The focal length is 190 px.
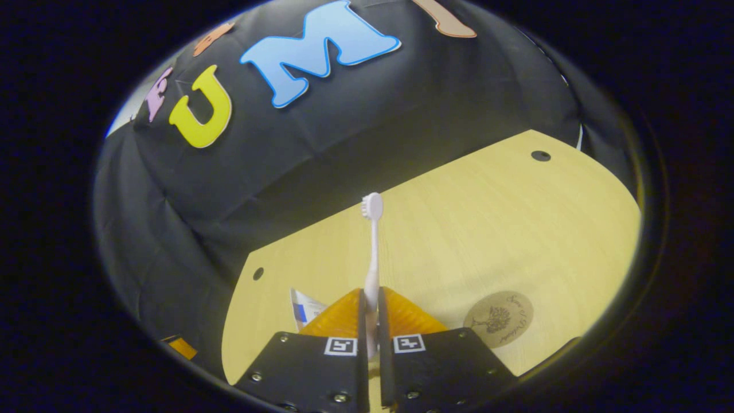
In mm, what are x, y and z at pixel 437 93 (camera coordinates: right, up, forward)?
(177, 348, 316)

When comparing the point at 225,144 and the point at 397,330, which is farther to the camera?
the point at 225,144

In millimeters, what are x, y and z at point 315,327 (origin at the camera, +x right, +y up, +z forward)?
(-26, -65, 88)

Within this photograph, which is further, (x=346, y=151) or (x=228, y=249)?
(x=228, y=249)

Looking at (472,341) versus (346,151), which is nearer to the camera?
(472,341)

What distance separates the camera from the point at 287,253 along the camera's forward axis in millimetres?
549

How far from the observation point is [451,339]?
0.211ft

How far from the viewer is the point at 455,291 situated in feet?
0.69

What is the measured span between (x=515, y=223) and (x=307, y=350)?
1.060ft

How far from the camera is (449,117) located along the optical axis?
0.36 m

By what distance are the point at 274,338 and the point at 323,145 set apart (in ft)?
1.55

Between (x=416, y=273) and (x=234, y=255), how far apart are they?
2.725 feet

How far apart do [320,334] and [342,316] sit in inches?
0.88

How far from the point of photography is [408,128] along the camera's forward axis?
396mm

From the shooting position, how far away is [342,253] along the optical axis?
41.0cm

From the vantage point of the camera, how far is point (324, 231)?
1.746 ft

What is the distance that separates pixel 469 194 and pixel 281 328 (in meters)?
0.51

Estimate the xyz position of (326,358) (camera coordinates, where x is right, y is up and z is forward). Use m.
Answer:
(-0.015, -0.063, 0.058)

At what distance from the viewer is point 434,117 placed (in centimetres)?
36.7

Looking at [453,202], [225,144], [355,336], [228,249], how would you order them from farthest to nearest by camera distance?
[228,249]
[225,144]
[453,202]
[355,336]

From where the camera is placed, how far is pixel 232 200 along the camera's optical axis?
0.57 meters

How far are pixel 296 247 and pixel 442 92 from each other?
627 millimetres

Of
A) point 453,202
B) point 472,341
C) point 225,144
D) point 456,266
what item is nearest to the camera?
point 472,341
